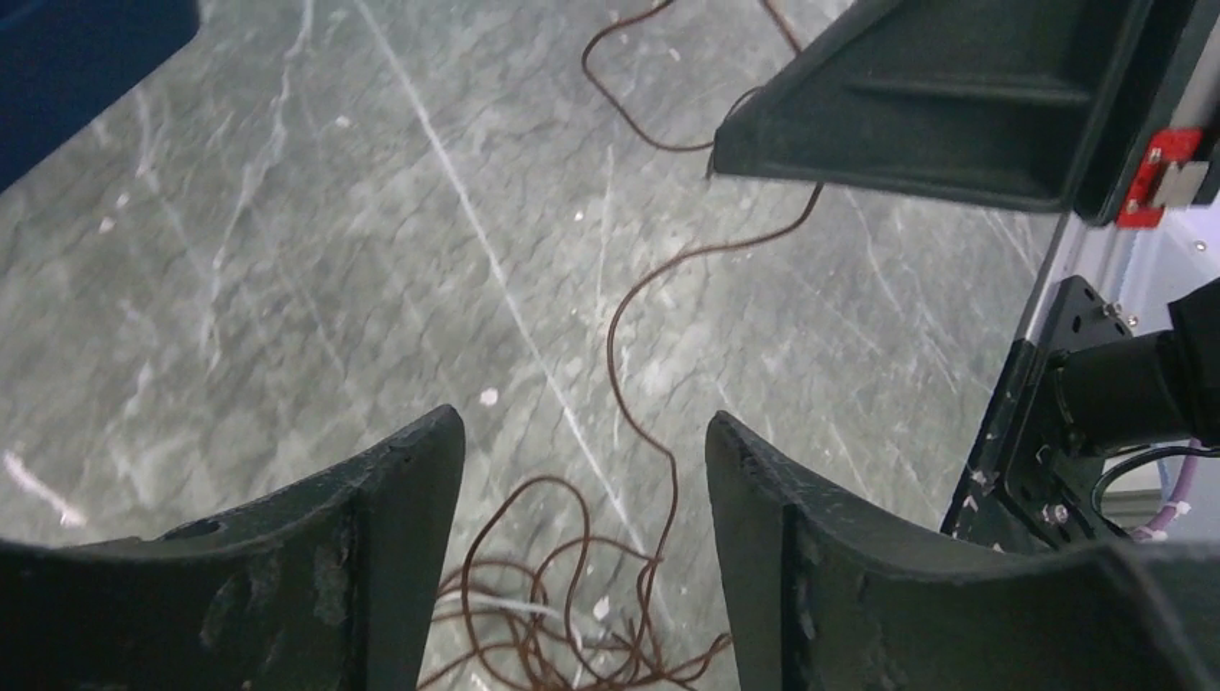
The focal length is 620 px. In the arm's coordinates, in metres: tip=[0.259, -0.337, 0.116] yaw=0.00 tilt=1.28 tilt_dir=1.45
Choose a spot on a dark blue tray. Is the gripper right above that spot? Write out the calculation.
Dark blue tray: at (82, 46)
Going straight down, the gripper lands at: (486, 484)
Gap right in the picture ~ -0.150 m
Gap up in the picture ~ 0.123 m
Picture right, in the arm's axes = (cos(yaw), sin(yaw)) = (cos(0.00), sin(0.00)) = (1.000, 0.000)
Picture up, in the arm's axes = (-sin(yaw), cos(yaw)) = (0.000, 1.000)
Move = gap right * picture right + gap up * picture up = -0.150 * (1.000, 0.000) + 0.123 * (0.000, 1.000) = (-0.150, 0.123) m
Goal = tip + move = (0.259, -0.337) + (-0.150, 0.123) = (0.109, -0.214) m
Distance to move = sqrt((-0.150)**2 + 0.123**2) = 0.194 m
Lined up (within 0.02 m)? 0.194 >= 0.02, so no
